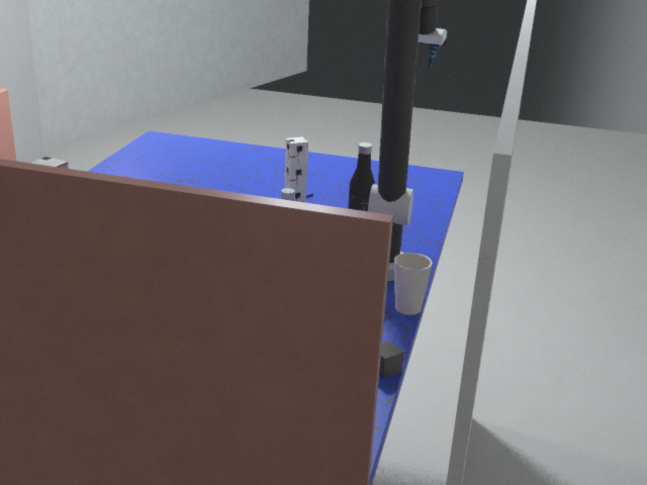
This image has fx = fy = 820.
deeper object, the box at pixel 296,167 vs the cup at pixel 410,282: box
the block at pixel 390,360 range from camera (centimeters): 142
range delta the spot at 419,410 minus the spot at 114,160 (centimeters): 42
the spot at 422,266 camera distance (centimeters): 163
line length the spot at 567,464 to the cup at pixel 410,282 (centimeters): 128
